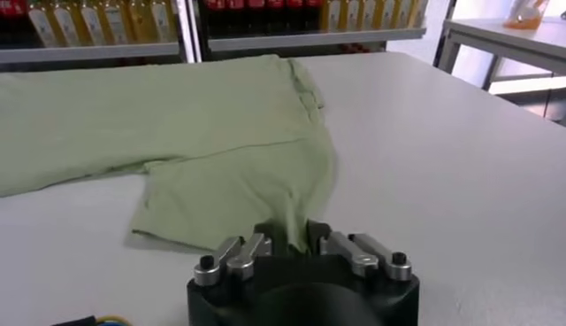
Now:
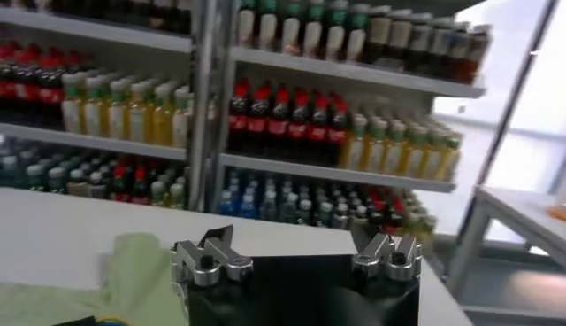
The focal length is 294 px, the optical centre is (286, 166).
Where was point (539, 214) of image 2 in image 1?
[500, 28]
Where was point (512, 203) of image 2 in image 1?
[476, 25]
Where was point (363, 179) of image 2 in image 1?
[343, 39]
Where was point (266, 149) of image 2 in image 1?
[250, 26]
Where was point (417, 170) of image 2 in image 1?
[391, 21]
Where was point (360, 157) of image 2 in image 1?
[338, 17]
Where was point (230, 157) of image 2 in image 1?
[218, 41]
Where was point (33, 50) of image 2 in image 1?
out of view
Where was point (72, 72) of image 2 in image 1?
out of view
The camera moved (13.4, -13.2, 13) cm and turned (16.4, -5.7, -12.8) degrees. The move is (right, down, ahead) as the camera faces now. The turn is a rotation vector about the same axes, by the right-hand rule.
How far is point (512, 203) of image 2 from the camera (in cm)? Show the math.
Same point in image 1: (476, 25)
Lens distortion: small
Without the rotation = (476, 25) rotated by (-16.4, 5.7, 12.8) degrees = (522, 158)
Parallax in y = 158 - 203 = -45 px
Pixels from centre = 158 - 166 = -8 px
Depth = (focal length · move down - pixels from centre · move ahead) / parallax = (294 · (-13.2) - (-8) · 13) / (-45) = (-3880.8 - (-104)) / (-45) = -3776.8 / (-45) = 83.9 cm
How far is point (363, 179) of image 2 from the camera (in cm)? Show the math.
Same point in image 1: (343, 39)
Lens distortion: small
Without the rotation = (343, 39) rotated by (-16.4, 5.7, 12.8) degrees = (386, 145)
Parallax in y = 145 - 179 = -34 px
Pixels from centre = 145 - 166 = -21 px
Depth = (focal length · move down - pixels from centre · move ahead) / parallax = (294 · (-13.2) - (-21) · 13) / (-34) = (-3880.8 - (-273)) / (-34) = -3607.8 / (-34) = 106.1 cm
